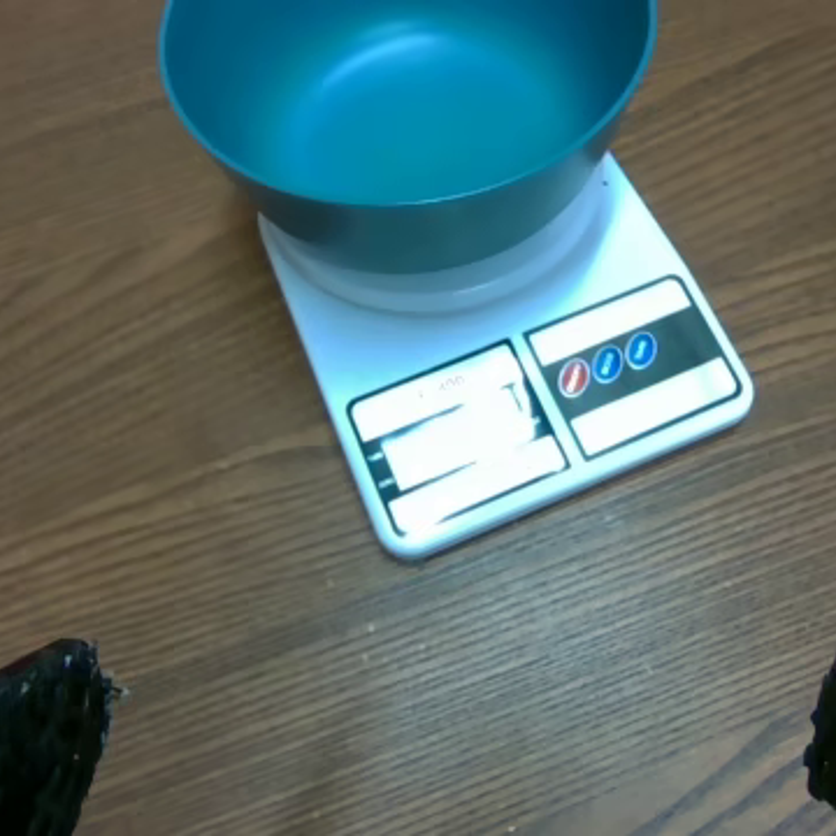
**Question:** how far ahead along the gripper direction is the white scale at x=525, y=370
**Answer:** The gripper's remaining advance to be level with the white scale at x=525, y=370 is 19.6 centimetres.

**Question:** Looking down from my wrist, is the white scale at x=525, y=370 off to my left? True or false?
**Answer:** false

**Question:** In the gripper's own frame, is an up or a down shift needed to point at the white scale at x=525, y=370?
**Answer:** In the gripper's frame, pointing straight at the white scale at x=525, y=370 requires the gripper to move down.

